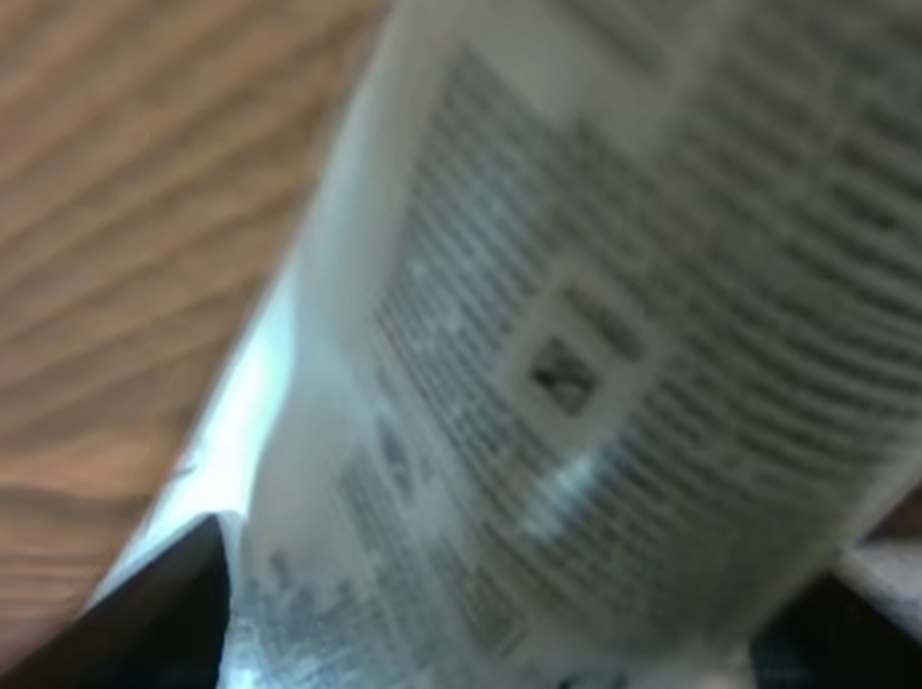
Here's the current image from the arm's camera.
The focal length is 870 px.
Q: How far do I need to slide sideways to line up with the white Pantene tube seen at (856, 33)? Answer in a sentence.
A: My estimate is 2.7 centimeters to the right.
Q: by how far is the white Pantene tube seen at (856, 33) above or below the gripper axis in the wrist cam image
Tell me briefly.
A: Target offset 5.9 centimeters up.
